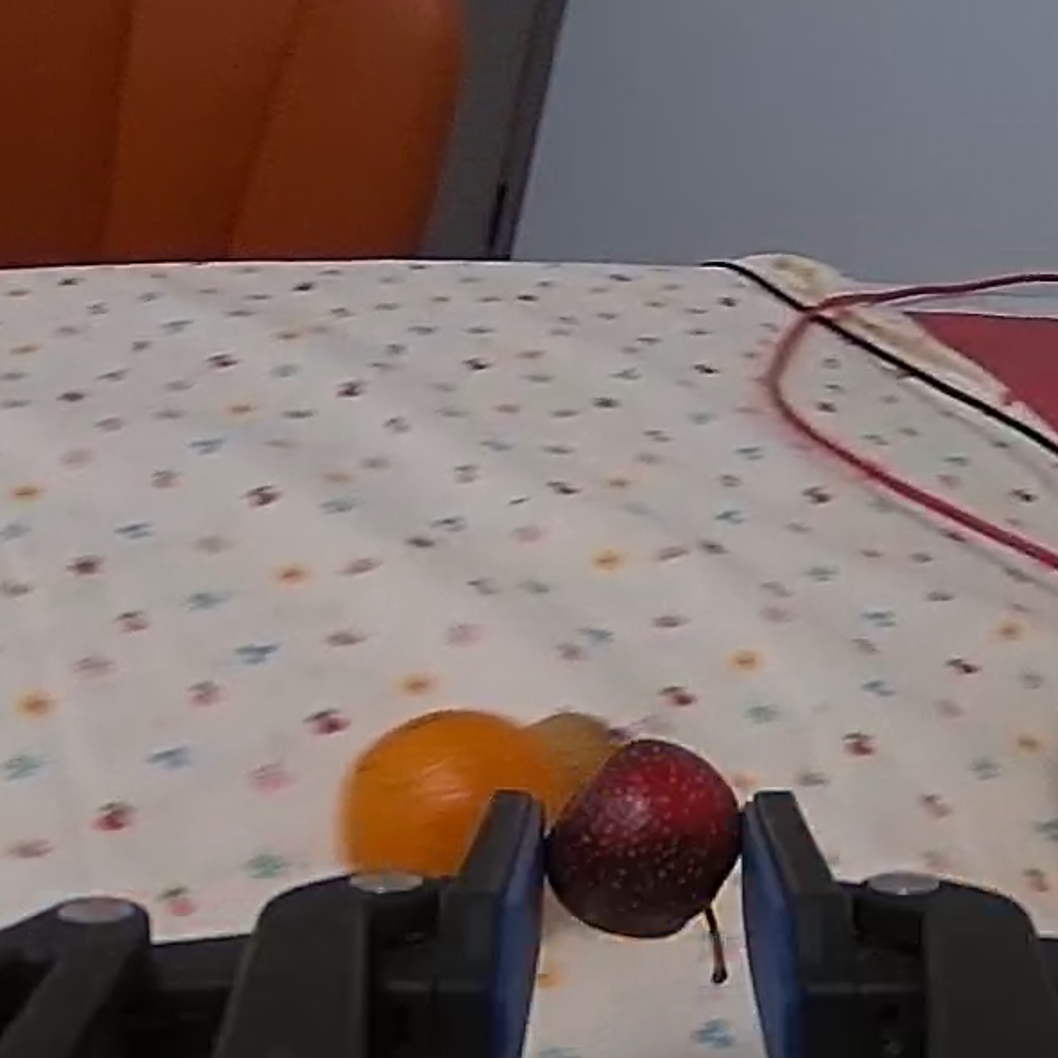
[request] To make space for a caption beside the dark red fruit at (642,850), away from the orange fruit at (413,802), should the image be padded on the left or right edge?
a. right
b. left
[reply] a
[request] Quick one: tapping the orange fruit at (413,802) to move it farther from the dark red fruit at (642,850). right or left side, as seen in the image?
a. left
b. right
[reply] b
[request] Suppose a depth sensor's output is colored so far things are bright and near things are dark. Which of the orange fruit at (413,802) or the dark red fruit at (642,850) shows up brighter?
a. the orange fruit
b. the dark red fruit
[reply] a
